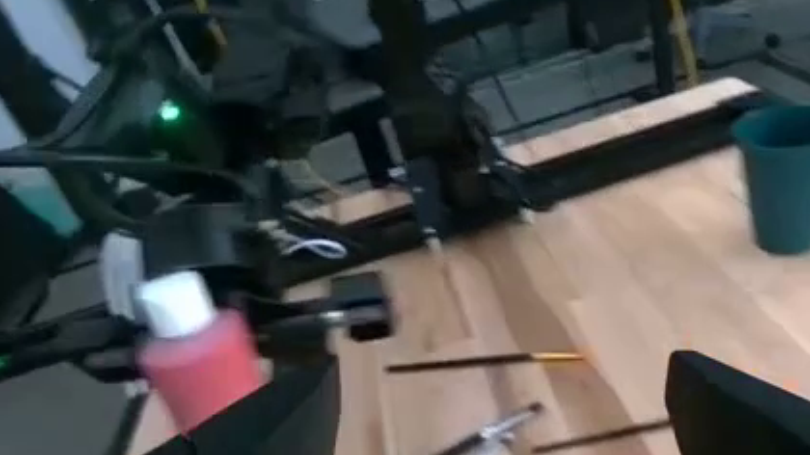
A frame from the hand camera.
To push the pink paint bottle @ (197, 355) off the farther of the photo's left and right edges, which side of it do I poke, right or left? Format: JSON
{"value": "left"}

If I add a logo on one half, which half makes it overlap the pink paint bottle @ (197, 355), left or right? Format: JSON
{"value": "left"}

